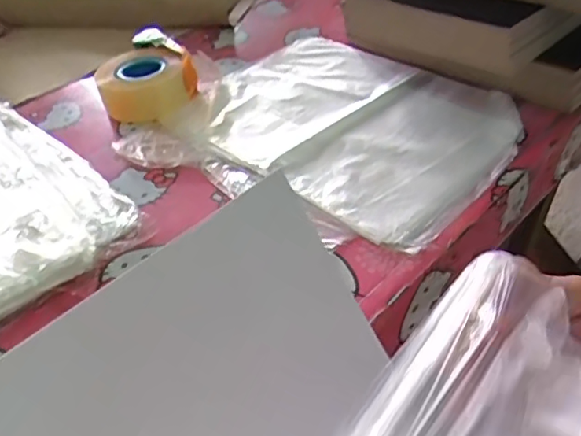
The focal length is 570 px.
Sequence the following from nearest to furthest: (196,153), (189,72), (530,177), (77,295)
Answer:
(77,295) < (530,177) < (196,153) < (189,72)

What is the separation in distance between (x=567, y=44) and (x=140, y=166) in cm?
55.9

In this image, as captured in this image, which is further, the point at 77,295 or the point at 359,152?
the point at 359,152

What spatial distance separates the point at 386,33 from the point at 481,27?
7.10 inches

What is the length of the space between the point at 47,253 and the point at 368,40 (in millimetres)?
537

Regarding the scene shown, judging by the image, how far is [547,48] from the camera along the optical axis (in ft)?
2.317

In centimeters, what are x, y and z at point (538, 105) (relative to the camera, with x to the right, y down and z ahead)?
(32.1, -14.5, 71.9)

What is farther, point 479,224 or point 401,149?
point 401,149

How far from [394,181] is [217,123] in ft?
0.884

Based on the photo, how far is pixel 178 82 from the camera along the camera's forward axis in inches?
31.09

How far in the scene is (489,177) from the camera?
617mm

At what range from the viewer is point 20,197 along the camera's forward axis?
0.620 m

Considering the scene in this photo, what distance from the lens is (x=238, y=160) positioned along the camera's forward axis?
690 mm

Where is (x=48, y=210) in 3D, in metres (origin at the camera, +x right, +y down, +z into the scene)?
(-0.244, -0.008, 0.592)

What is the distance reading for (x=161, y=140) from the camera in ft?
2.445

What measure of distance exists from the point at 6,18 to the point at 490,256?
117.3cm

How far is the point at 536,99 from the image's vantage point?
716mm

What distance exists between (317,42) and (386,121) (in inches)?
10.43

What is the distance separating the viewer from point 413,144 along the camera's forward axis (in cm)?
67.0

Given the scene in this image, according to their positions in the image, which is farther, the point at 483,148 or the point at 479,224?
the point at 483,148

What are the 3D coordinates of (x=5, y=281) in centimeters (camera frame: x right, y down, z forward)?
(-25.9, 5.8, 53.5)

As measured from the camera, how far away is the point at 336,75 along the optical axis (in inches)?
32.18

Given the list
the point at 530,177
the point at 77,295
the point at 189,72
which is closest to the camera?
the point at 77,295
